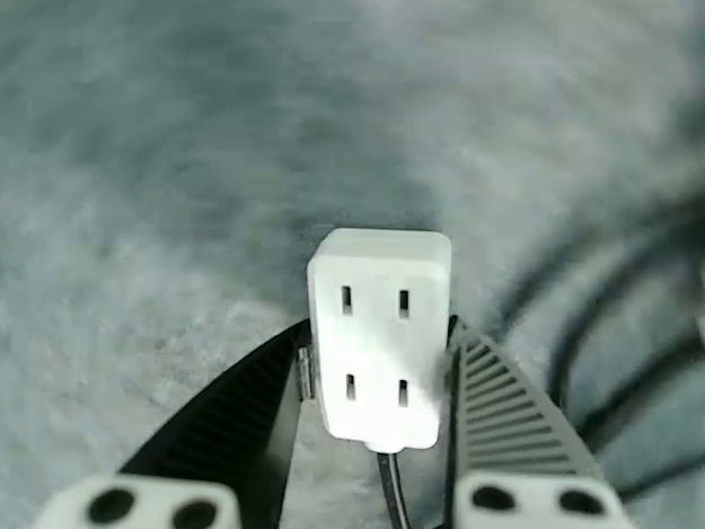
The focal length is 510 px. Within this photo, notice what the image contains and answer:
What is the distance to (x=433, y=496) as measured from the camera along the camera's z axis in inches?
6.06

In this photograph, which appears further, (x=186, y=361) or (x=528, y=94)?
(x=186, y=361)

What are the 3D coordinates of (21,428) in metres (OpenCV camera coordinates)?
(-0.096, 0.047, 0.148)

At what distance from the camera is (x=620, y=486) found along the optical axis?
14.9 cm

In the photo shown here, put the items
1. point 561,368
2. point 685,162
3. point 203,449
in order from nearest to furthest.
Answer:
point 203,449 < point 685,162 < point 561,368

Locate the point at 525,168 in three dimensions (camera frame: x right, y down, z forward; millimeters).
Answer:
(37, -21, 110)

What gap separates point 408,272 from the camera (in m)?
0.103

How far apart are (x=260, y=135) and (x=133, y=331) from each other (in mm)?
62

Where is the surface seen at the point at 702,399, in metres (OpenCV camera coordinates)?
(0.092, 0.036, 0.135)

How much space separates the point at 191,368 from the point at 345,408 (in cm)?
4.4

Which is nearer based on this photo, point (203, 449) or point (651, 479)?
point (203, 449)

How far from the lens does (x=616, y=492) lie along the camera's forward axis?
0.149m

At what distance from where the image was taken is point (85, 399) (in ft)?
0.467

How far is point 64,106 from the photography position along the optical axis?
0.355ft

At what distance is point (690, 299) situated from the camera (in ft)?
0.399

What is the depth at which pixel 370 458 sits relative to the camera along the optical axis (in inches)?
5.83

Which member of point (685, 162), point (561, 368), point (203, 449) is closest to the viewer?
point (203, 449)

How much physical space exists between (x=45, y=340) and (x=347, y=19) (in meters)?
0.110

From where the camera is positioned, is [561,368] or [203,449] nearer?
[203,449]

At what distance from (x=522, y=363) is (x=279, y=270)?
0.067 meters

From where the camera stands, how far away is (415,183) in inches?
4.43

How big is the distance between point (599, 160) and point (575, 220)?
0.014 m

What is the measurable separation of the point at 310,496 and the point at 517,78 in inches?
5.07
